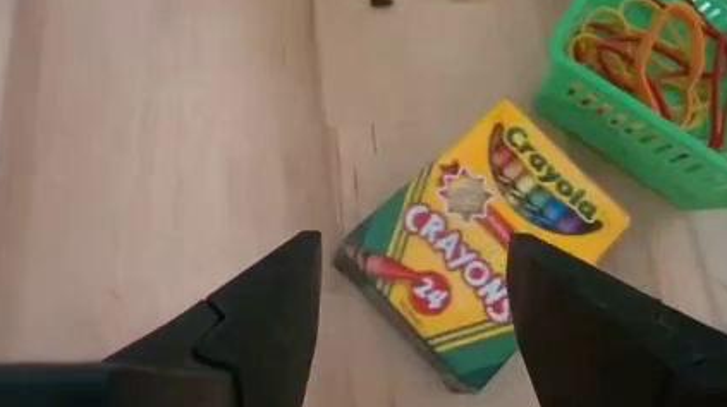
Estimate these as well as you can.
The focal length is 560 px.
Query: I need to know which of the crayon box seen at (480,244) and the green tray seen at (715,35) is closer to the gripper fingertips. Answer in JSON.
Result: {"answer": "crayon box"}
